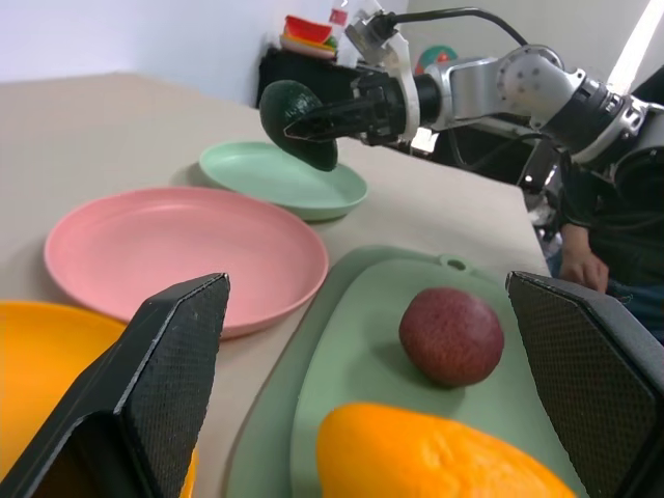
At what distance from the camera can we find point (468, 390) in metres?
0.247

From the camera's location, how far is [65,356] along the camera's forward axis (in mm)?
205

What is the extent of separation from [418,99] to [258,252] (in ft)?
0.606

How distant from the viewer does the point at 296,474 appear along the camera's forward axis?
179 mm

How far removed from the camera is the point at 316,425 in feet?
0.670

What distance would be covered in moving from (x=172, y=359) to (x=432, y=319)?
186mm

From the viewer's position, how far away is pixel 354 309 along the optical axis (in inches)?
11.59

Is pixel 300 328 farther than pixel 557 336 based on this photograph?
Yes

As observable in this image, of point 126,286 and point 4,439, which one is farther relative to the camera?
point 126,286

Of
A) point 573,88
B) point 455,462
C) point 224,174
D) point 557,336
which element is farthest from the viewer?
point 224,174

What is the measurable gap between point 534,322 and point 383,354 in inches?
7.05

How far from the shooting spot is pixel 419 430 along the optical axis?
15.3cm

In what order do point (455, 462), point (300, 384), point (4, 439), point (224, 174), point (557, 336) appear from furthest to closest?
point (224, 174) > point (300, 384) > point (4, 439) > point (455, 462) > point (557, 336)

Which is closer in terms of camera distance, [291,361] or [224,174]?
[291,361]

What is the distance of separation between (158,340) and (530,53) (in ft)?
1.196

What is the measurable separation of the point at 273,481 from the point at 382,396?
79mm

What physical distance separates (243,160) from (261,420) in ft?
1.261

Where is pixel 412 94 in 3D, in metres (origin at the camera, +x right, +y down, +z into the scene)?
(0.066, -0.129, 0.337)

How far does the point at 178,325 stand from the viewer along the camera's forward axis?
2.83 inches

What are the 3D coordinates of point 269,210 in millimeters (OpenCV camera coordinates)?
(-57, -37, 368)

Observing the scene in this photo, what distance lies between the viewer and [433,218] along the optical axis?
1.627ft

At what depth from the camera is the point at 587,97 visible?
0.324 meters

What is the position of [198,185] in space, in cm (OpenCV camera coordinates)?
(-14.2, -7.0, 43.4)
